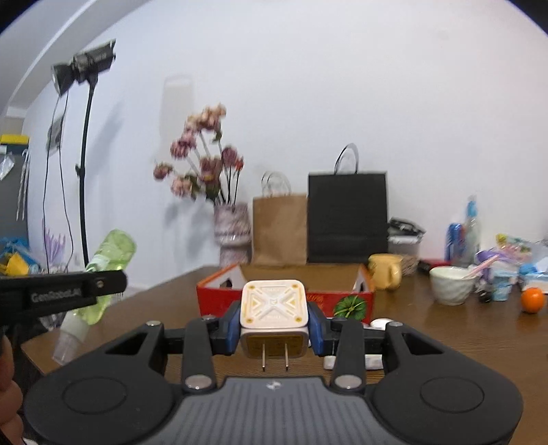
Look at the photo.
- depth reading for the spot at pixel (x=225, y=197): 93cm.
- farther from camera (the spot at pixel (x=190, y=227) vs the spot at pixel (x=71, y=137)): The spot at pixel (x=71, y=137).
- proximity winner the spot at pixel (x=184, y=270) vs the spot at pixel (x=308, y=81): The spot at pixel (x=308, y=81).
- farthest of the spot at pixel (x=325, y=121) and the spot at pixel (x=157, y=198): The spot at pixel (x=157, y=198).
